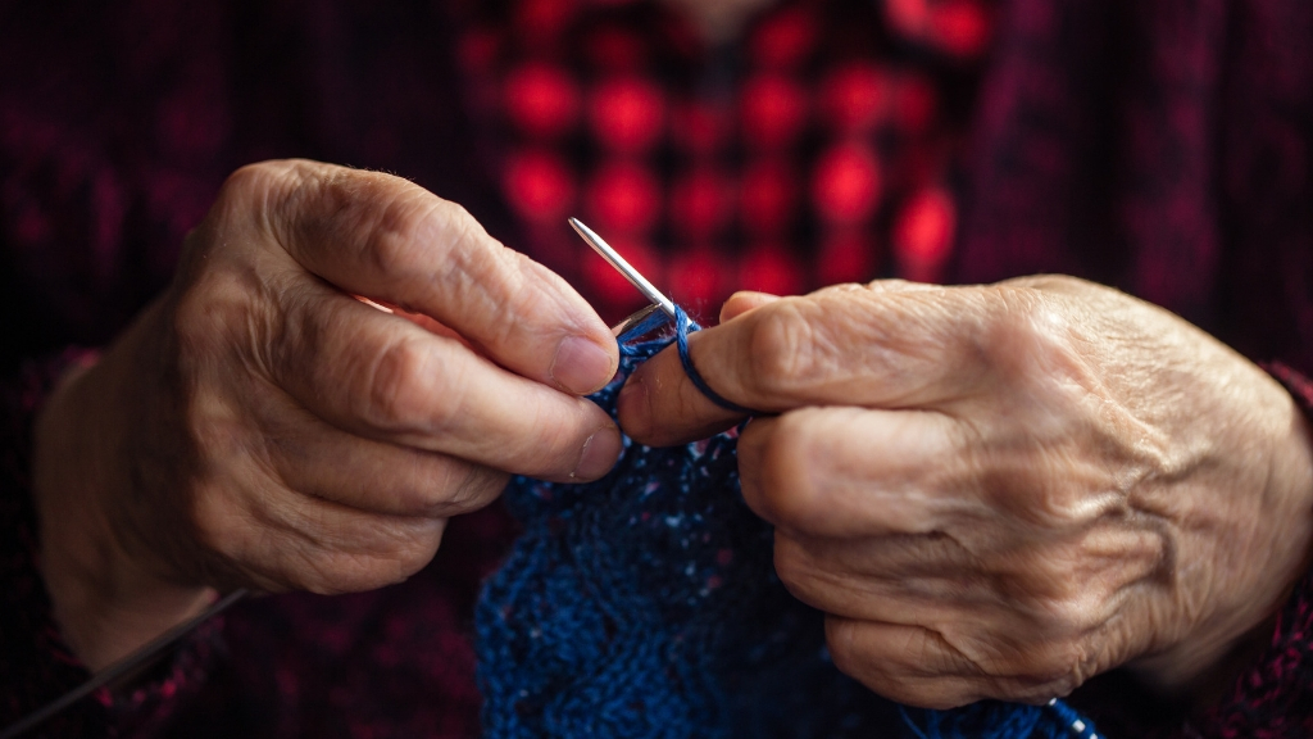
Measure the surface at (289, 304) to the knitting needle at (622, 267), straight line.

7.1 centimetres.

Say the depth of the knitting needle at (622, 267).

22.4 centimetres.

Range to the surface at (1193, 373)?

23.5 centimetres.

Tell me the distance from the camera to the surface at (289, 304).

21.0 centimetres.

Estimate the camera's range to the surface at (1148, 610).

23.8 centimetres.

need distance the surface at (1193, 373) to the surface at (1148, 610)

5.6 centimetres.

